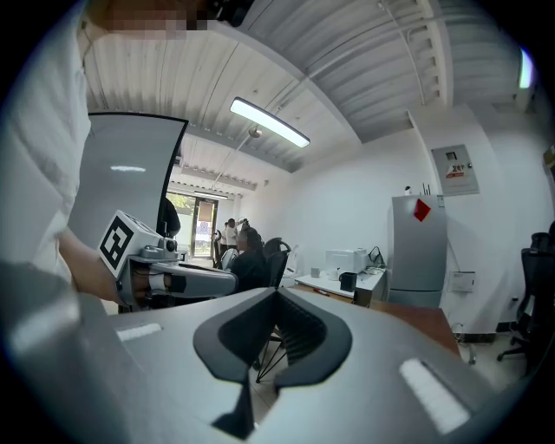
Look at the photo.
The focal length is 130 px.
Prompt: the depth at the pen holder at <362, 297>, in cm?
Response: I'd estimate 47.3 centimeters.

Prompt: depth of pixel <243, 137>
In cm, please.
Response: Close to 213.5 centimeters.

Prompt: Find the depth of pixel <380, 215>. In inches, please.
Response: Looks like 61.4 inches.

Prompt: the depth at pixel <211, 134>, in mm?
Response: 1939 millimeters from the camera.

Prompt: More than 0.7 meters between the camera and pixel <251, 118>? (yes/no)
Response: yes

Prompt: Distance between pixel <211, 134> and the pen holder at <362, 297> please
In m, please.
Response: Looks like 2.845 meters.

